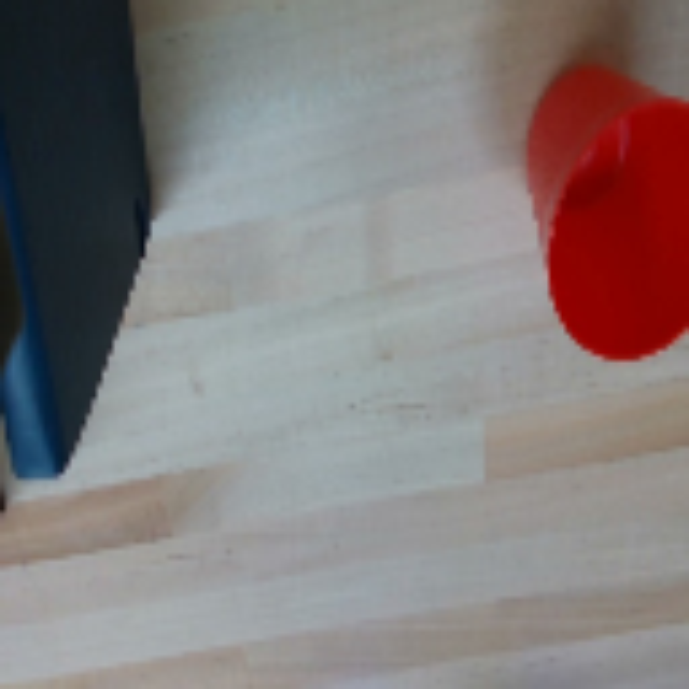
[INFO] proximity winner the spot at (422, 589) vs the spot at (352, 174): The spot at (352, 174)
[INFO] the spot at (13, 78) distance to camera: 0.176 m
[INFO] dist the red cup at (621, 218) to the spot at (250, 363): 0.202 m
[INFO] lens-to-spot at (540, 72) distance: 0.324 m
